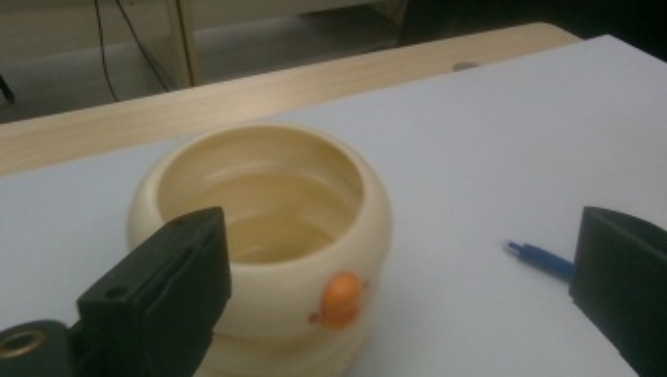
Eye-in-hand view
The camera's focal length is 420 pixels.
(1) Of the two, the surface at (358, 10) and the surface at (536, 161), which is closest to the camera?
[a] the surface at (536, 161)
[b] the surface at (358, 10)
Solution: [a] the surface at (536, 161)
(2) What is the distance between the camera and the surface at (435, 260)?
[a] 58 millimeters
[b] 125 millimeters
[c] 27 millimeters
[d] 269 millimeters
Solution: [d] 269 millimeters
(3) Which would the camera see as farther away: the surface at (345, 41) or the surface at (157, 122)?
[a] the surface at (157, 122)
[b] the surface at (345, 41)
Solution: [b] the surface at (345, 41)
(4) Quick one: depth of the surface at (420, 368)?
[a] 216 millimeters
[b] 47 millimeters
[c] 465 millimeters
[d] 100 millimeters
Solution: [a] 216 millimeters
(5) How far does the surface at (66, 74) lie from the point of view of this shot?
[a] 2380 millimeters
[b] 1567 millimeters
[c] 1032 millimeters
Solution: [b] 1567 millimeters
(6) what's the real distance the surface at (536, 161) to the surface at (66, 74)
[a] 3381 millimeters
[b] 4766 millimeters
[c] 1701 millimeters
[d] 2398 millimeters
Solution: [c] 1701 millimeters
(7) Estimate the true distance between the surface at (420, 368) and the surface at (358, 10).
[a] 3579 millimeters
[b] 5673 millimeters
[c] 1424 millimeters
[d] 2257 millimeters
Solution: [d] 2257 millimeters
